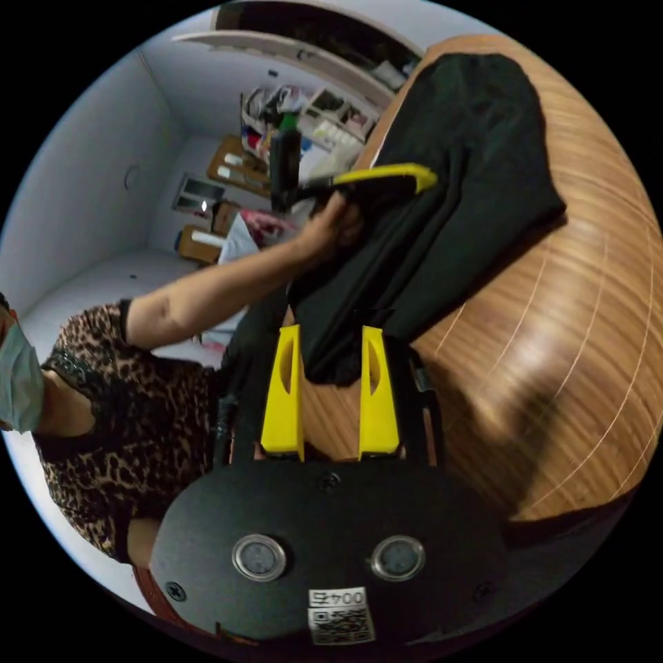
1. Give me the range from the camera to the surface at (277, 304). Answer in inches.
About 26.0 in.
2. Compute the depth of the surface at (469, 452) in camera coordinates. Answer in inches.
5.8 in or so.
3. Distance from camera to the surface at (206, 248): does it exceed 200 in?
No.
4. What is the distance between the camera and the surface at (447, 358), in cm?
19.2 cm from the camera.
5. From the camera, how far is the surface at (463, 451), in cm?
I'd say 15.4 cm.
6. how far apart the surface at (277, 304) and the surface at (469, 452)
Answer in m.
About 0.657 m, straight-line.
